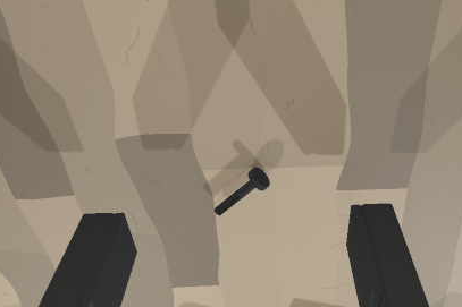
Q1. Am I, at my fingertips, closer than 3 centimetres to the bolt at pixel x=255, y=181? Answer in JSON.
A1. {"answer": true}

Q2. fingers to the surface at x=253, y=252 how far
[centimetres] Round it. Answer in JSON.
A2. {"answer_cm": 3}

